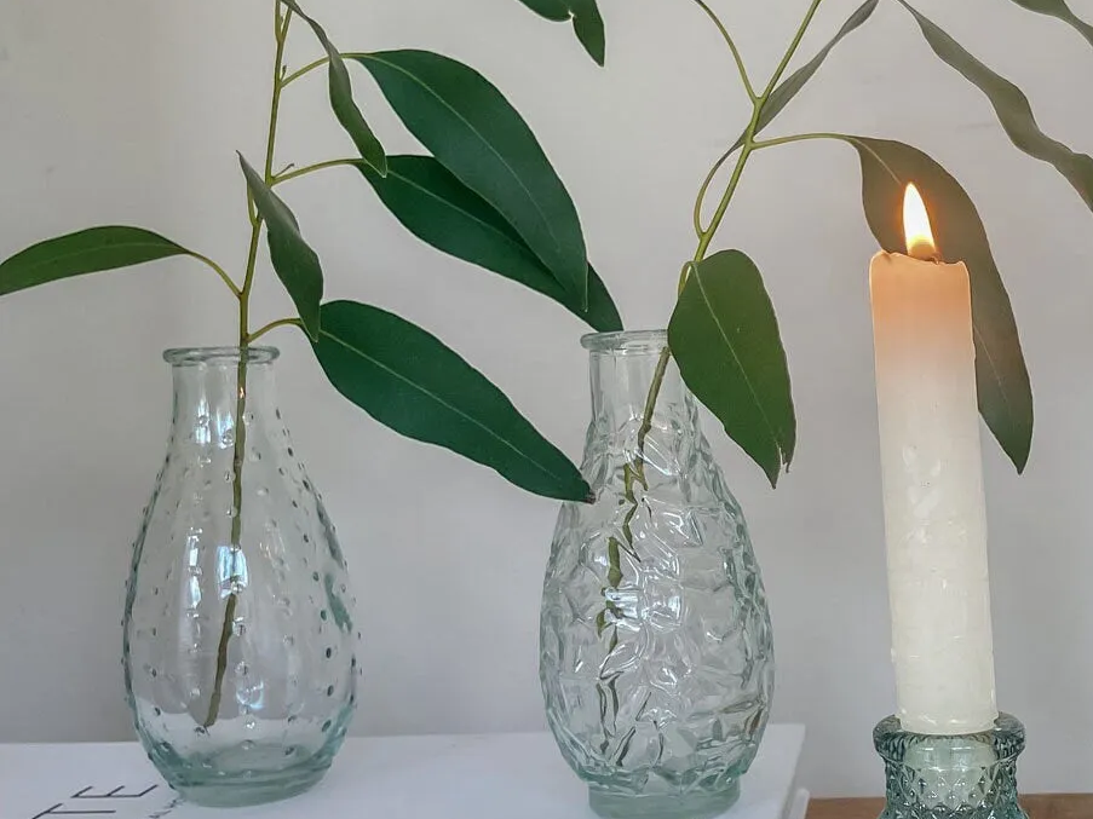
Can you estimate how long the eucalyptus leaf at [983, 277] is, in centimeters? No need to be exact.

9

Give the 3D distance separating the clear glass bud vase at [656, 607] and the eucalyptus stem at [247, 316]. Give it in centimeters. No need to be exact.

17

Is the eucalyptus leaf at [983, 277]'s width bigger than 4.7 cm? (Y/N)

N.

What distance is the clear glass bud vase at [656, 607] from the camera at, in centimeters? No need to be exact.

61

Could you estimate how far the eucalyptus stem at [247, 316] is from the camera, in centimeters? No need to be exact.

69

